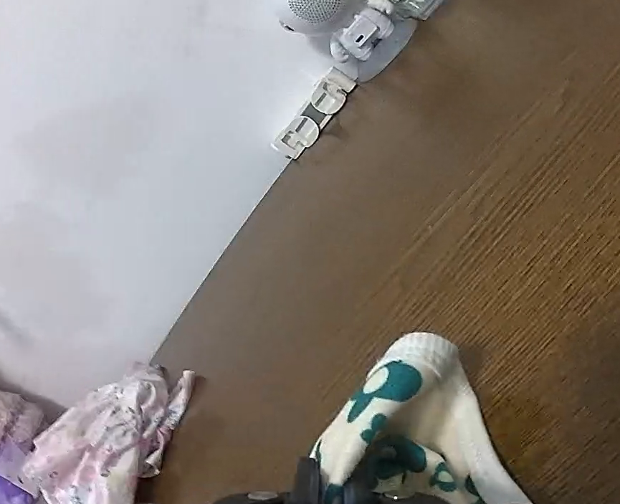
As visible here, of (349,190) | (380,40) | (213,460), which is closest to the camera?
(213,460)

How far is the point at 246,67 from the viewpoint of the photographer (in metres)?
0.544

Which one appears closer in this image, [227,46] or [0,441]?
[227,46]

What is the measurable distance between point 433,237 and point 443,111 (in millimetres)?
107

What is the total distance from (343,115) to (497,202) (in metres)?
0.310

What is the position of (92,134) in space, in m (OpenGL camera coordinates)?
(-0.241, 0.138, -0.559)

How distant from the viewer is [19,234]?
59.7 cm

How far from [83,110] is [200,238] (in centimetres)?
20.4

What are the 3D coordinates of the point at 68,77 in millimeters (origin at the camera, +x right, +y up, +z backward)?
(-263, 200, -528)

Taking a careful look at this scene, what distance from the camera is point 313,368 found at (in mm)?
267

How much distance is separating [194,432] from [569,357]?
0.301 meters

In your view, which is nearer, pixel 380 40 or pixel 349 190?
pixel 349 190

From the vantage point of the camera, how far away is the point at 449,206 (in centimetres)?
24.0

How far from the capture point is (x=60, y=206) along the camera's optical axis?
0.588 m

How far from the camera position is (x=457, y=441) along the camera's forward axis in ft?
0.444

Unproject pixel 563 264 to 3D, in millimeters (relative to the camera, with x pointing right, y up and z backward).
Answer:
(81, -2, -158)

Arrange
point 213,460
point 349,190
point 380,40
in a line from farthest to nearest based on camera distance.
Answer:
1. point 380,40
2. point 349,190
3. point 213,460

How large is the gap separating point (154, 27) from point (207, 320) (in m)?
0.314

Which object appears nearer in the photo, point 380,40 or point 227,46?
point 380,40

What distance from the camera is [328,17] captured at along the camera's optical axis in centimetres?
46.7

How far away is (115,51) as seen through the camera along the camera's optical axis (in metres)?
0.524

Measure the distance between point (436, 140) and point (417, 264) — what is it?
0.302ft

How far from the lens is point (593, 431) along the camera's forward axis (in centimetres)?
11.5
